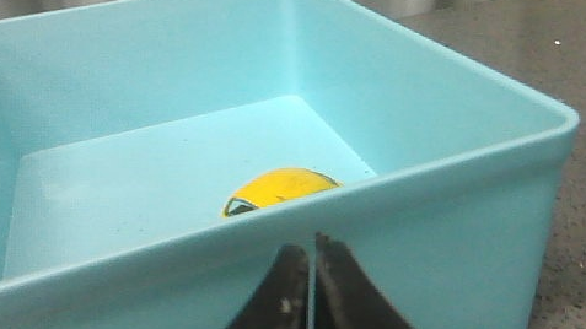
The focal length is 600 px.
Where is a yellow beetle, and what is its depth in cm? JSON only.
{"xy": [279, 185], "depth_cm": 29.4}
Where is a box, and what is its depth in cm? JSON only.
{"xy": [86, 138], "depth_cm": 45.1}
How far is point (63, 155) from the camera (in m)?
0.438
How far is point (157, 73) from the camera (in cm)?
44.8
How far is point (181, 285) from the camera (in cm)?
17.5
